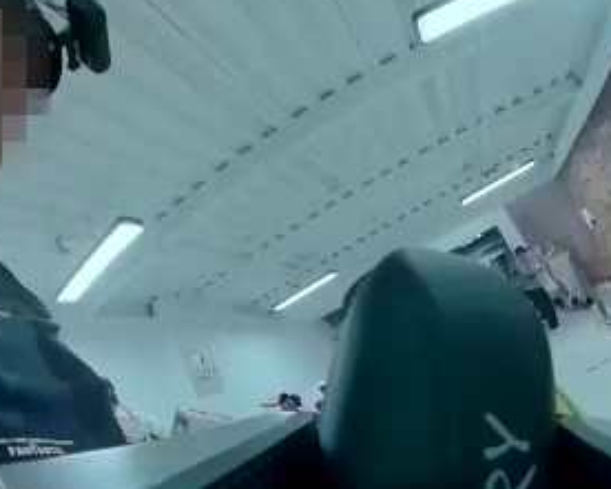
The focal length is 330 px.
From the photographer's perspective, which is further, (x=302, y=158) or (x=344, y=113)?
(x=302, y=158)

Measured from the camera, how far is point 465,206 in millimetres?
5001

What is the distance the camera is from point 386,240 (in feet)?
17.843

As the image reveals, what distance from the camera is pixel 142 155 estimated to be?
2.400 metres

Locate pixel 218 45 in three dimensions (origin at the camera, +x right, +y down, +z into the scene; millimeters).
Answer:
(-545, -1100, 1836)

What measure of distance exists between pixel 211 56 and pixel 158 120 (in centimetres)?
55.9

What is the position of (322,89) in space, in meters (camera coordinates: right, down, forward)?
(0.073, -1.108, 2.353)

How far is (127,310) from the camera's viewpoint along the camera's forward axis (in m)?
4.119

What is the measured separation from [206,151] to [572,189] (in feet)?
16.506

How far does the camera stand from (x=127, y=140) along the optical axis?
88.08 inches

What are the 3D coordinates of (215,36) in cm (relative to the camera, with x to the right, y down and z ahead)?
(-55.2, -112.5, 178.4)

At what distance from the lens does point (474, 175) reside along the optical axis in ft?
14.881

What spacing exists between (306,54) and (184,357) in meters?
3.736

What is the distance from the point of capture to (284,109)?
2.442 metres

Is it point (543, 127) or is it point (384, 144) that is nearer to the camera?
point (384, 144)

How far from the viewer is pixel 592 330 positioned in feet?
11.261

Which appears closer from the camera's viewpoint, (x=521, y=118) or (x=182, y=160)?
(x=182, y=160)

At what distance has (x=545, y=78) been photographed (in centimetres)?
276.9

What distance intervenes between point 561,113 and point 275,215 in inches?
156.92

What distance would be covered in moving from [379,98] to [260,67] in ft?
2.754

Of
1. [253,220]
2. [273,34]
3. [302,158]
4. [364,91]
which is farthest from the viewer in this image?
[253,220]

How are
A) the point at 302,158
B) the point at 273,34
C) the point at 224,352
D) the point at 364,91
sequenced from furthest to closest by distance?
the point at 224,352, the point at 302,158, the point at 364,91, the point at 273,34

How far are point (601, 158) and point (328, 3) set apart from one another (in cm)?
356.3
